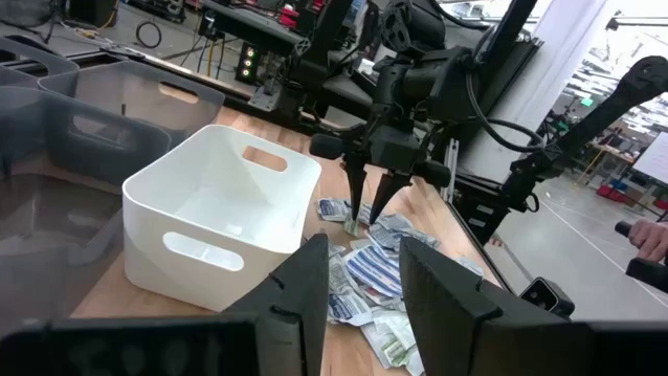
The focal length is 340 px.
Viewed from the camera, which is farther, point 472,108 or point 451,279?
point 472,108

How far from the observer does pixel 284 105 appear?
2.408ft

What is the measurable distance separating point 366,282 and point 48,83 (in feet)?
1.31

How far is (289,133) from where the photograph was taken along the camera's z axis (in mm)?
727

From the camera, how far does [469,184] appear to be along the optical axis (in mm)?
826

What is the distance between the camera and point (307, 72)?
27.26 inches

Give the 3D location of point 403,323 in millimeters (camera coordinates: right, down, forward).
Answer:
(68, 131, 327)

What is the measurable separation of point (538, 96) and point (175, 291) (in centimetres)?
391.2

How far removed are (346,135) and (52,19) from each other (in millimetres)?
3586

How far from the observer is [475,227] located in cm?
89.4

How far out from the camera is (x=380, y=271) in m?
0.38

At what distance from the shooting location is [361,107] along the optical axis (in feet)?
3.24

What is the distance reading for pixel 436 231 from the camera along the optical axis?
1.884 ft

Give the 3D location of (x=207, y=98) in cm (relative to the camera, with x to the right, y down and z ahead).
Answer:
(-19.6, -13.8, 52.8)

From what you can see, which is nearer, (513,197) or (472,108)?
(472,108)

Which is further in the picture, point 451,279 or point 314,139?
point 314,139

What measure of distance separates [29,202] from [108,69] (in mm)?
230

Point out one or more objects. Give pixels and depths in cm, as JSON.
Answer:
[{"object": "dish", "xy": [224, 209], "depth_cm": 39.9}]
